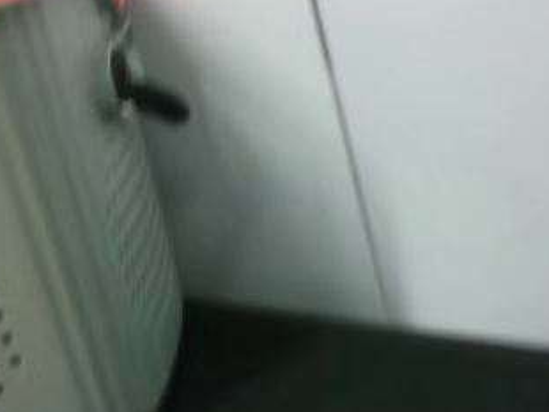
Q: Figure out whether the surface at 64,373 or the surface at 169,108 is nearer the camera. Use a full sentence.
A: In the comparison between the surface at 169,108 and the surface at 64,373, the closer to the camera is the surface at 64,373.
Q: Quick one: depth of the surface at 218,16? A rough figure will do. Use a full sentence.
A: Measured from the camera, the surface at 218,16 is 50 centimetres away.
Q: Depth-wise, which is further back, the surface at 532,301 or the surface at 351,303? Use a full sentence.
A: In terms of distance to the camera, between the surface at 532,301 and the surface at 351,303 the larger belongs to the surface at 351,303.
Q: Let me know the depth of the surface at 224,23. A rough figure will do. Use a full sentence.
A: The camera sees the surface at 224,23 at a depth of 49 centimetres.
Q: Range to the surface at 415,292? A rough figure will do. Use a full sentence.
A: From the lens, the surface at 415,292 is about 48 centimetres away.
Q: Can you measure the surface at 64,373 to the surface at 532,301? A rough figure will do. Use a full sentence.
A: Measured in 3D, the distance from the surface at 64,373 to the surface at 532,301 is 19 centimetres.
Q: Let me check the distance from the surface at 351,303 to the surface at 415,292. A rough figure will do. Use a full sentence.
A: The surface at 351,303 and the surface at 415,292 are 4 centimetres apart.
